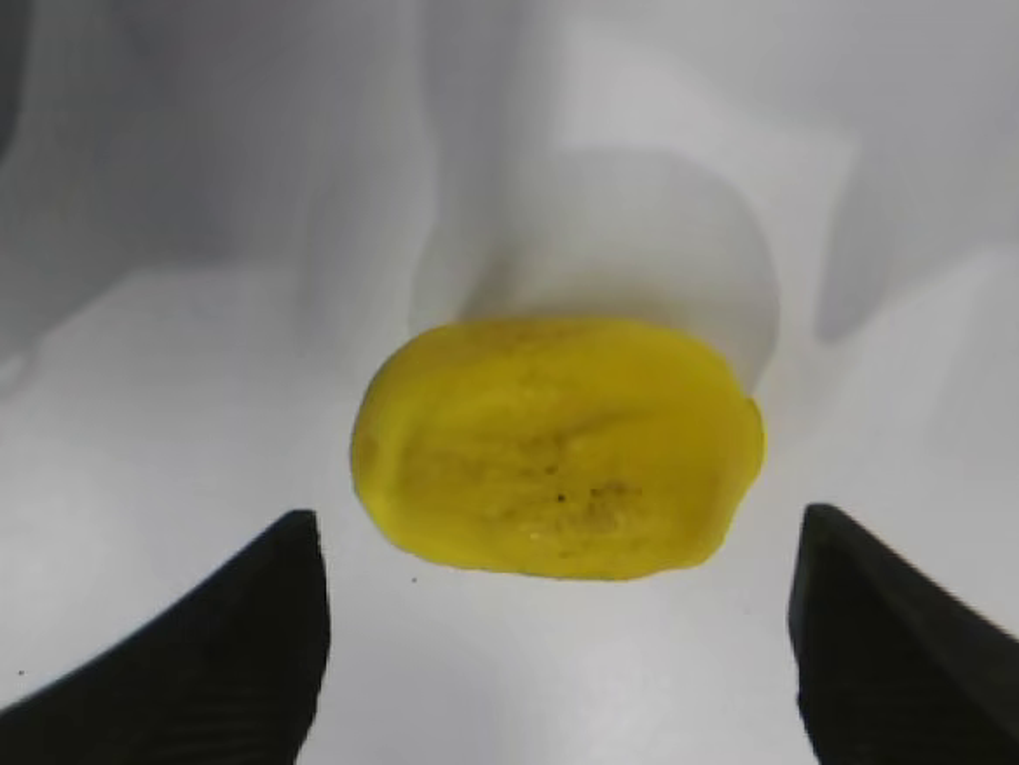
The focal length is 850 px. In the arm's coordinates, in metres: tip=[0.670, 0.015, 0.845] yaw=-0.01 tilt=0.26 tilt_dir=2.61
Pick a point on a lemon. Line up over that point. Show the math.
Lemon: at (559, 444)
Spot straight below the gripper: (563, 545)
Error right in the picture ~ -0.001 m
Error up in the picture ~ 0.015 m
Picture right, in the arm's axes = (cos(yaw), sin(yaw)) = (cos(-0.01), sin(-0.01)) = (1.000, -0.010)
Picture up, in the arm's axes = (-sin(yaw), cos(yaw)) = (0.010, 1.000)
Move = error right * picture right + error up * picture up = -0.001 * (1.000, -0.010) + 0.015 * (0.010, 1.000) = (-0.001, 0.015) m
Goal = tip + move = (0.670, 0.015) + (-0.001, 0.015) = (0.669, 0.030) m
Distance to move = sqrt((-0.001)**2 + 0.015**2) = 0.015 m
Lined up before the move (within 0.02 m)? 0.015 < 0.02, so yes
